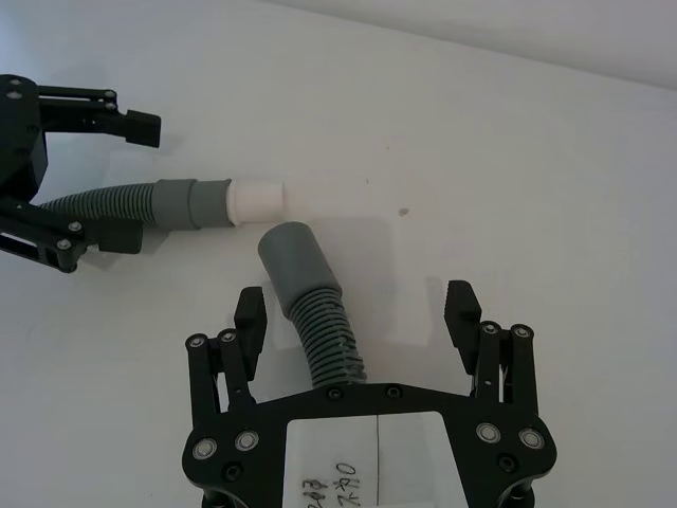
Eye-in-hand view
Prompt: Along the viewing direction, how far away is the surface at <184, 26>?
Response: 29.4 cm.

Prompt: Can the camera see the white-tipped hose right now? Return a boolean.
Response: True

